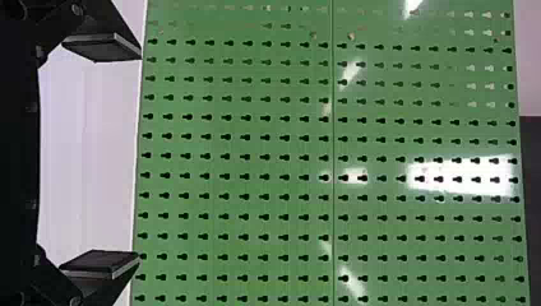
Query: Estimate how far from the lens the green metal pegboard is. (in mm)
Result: 700
